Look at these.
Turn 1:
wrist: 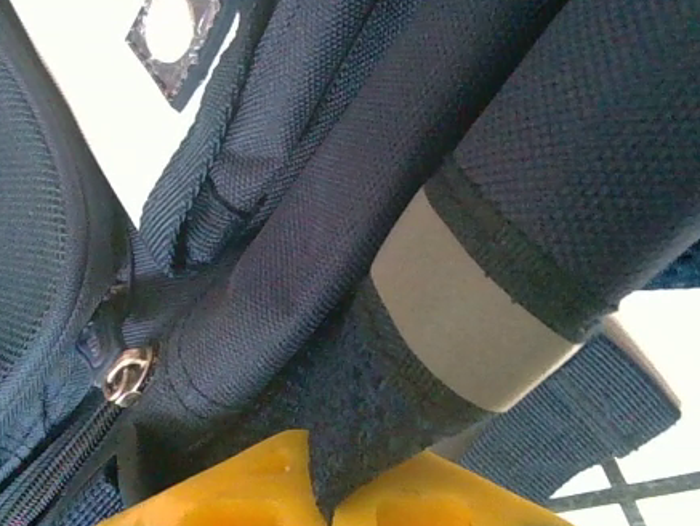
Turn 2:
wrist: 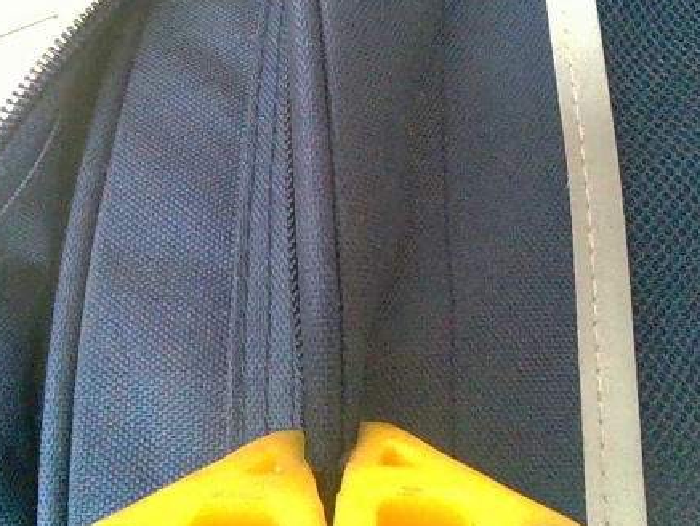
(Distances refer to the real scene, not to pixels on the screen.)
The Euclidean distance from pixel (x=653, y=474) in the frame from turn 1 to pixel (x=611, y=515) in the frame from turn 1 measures 1.5 cm.
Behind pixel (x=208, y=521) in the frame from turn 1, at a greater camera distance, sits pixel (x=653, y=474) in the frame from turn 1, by 7.8 cm.
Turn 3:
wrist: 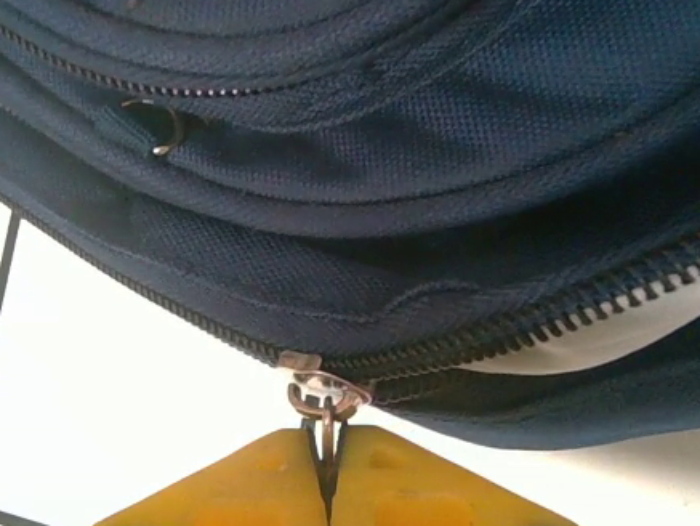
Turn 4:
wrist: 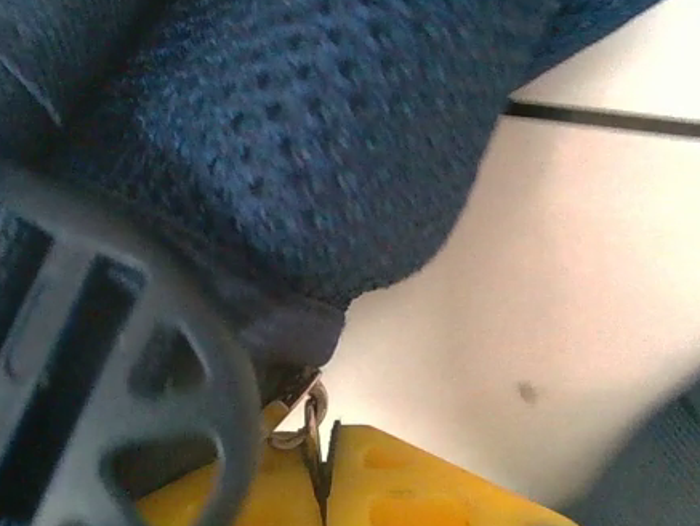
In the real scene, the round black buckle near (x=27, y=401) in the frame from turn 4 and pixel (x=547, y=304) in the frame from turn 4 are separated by 10.4 cm, point to point.
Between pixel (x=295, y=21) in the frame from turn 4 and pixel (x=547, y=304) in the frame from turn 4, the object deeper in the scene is pixel (x=547, y=304) in the frame from turn 4.
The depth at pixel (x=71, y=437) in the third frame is 17.4 cm.
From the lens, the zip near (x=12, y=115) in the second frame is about 10.3 cm away.
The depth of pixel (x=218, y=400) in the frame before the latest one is 16.8 cm.
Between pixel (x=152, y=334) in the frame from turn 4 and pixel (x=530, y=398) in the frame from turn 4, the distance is 9.7 cm.
